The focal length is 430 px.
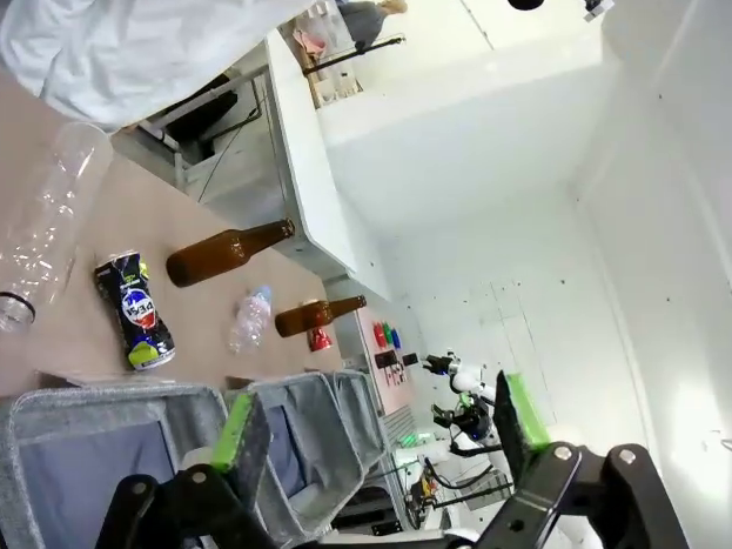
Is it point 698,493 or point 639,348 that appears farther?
point 639,348

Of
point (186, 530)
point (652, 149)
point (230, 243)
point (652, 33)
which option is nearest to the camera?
point (186, 530)

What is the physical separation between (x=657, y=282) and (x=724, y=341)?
74.0 centimetres

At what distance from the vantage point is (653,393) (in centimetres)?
279.7

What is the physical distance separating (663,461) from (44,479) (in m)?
4.054

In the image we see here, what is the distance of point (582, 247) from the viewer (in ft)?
10.898

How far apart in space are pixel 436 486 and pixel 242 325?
206.1 cm

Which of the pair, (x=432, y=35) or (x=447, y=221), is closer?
(x=432, y=35)

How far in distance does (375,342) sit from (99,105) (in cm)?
188.3

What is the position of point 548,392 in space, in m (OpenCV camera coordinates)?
(1.530, 0.982, 3.252)

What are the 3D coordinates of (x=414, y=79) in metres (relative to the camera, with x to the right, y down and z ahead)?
(0.246, -0.992, 1.999)

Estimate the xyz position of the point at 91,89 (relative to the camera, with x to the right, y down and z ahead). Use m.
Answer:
(-0.400, -0.271, 0.487)

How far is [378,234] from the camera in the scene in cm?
349.2

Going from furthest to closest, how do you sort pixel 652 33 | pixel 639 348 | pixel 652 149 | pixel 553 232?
pixel 553 232 > pixel 639 348 > pixel 652 149 > pixel 652 33

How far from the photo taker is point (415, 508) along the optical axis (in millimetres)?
2016

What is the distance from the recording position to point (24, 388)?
0.903 feet

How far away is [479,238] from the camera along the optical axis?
11.690ft

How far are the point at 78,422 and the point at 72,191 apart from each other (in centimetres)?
26.3

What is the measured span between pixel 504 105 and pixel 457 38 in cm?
143.9

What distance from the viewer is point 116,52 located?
457mm

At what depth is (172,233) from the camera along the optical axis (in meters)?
0.600

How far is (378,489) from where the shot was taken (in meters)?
2.155

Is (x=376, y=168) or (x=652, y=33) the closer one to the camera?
(x=652, y=33)
